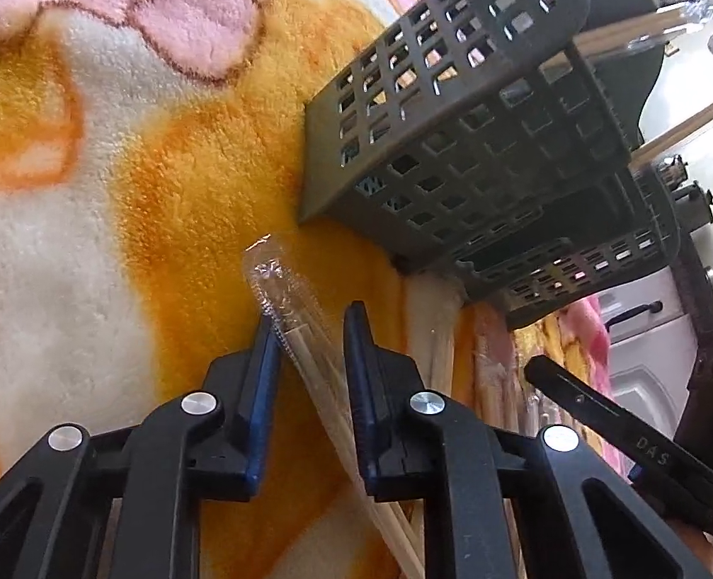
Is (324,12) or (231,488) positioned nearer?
(231,488)

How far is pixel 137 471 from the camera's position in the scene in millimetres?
62

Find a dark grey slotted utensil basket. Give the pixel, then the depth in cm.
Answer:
[463, 136], 12.3 cm

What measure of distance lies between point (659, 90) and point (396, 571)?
73.50 inches

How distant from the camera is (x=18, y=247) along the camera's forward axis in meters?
0.08

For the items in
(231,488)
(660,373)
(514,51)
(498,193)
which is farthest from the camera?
(660,373)

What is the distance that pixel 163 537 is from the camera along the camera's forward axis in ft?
0.17

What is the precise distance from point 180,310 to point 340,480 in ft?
0.23

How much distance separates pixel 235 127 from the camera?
139 mm

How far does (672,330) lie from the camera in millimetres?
583

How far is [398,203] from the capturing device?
0.16 meters

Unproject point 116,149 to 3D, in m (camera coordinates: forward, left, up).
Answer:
(0.102, 0.066, 0.037)

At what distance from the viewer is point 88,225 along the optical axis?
0.09 meters

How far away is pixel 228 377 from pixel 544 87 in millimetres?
112

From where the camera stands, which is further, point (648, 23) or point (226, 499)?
point (648, 23)

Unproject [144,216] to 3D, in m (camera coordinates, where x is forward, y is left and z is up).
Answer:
(0.105, 0.056, 0.018)

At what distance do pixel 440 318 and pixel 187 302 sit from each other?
122 millimetres

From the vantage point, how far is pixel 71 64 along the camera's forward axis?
94 millimetres
